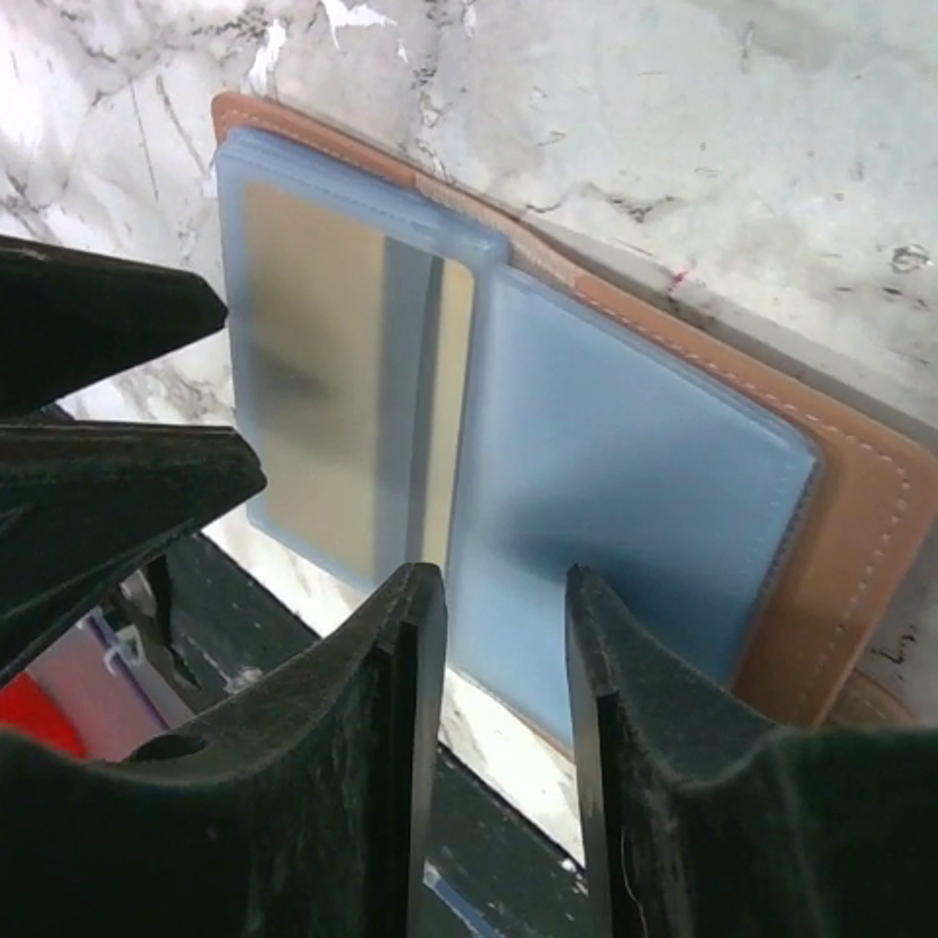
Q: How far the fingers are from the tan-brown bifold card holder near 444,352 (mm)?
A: ~42 mm
